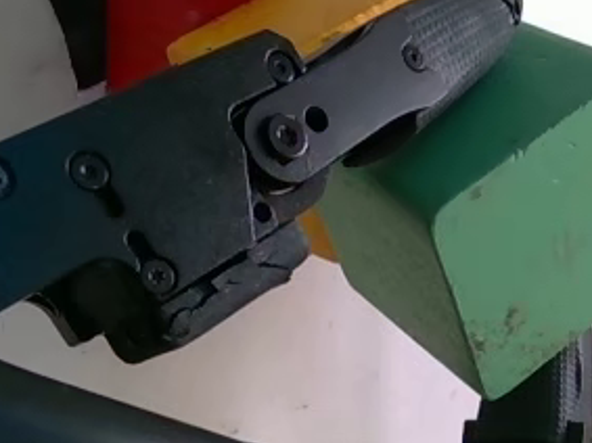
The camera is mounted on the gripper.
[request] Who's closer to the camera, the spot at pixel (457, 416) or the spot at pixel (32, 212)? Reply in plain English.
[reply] The spot at pixel (32, 212), it seems.
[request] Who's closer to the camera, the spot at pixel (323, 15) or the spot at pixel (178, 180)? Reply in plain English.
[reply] The spot at pixel (178, 180), it seems.
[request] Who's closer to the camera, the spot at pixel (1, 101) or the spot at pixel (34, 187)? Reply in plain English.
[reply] The spot at pixel (34, 187), it seems.
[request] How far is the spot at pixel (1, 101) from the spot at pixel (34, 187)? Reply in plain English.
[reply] About 17.0 centimetres apart.
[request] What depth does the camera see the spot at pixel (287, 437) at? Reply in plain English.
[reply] It's about 32.8 centimetres away.
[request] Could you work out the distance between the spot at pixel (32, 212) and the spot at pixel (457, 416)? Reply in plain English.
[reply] Approximately 33.5 centimetres.
